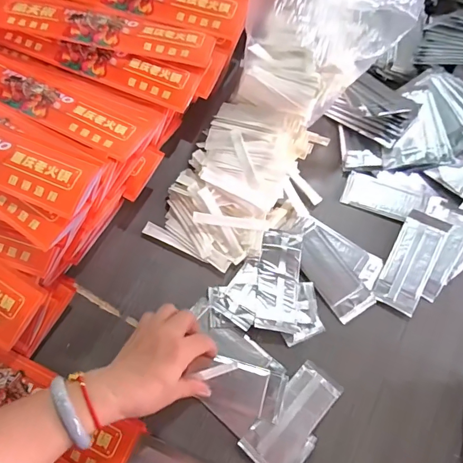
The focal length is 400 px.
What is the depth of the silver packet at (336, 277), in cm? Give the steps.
Edges: (301, 254), (376, 301)
Physical size ~ 10.6 cm
Apparent size = sqrt((376 - 301)**2 + (301 - 254)**2) = 89 px
Depth = focal length * physical size / apparent size = 400 * 10.6 / 89 = 47.6 cm
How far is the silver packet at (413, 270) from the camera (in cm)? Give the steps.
Edges: (431, 216), (390, 307)
Physical size ~ 12.1 cm
Apparent size = sqrt((431 - 390)**2 + (307 - 216)**2) = 100 px
Depth = focal length * physical size / apparent size = 400 * 12.1 / 100 = 48.4 cm
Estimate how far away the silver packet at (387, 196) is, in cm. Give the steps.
Edges: (346, 178), (426, 203)
Physical size ~ 10.9 cm
Apparent size = sqrt((426 - 346)**2 + (203 - 178)**2) = 84 px
Depth = focal length * physical size / apparent size = 400 * 10.9 / 84 = 51.9 cm
